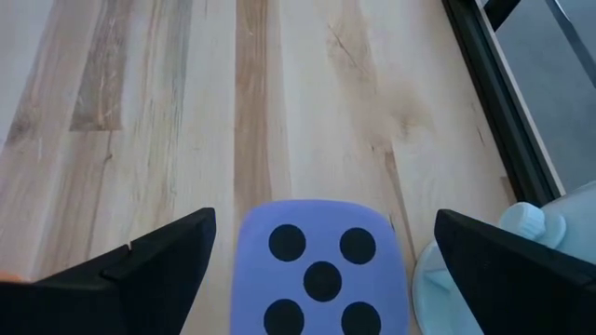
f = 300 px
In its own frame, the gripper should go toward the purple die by 0 centimeters left and 3 centimeters down.
